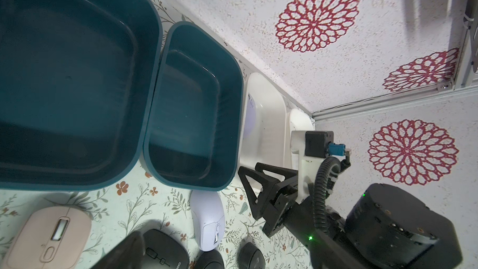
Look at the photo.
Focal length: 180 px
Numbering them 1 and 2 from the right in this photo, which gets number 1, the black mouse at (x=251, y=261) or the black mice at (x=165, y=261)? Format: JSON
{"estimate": "the black mouse"}

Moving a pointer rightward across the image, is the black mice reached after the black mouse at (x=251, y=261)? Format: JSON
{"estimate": "no"}

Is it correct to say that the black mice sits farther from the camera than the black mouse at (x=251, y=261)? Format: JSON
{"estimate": "no"}

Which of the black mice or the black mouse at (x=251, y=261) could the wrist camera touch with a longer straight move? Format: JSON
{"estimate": "the black mouse"}

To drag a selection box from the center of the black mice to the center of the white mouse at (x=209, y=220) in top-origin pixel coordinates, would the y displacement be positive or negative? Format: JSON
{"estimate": "negative"}

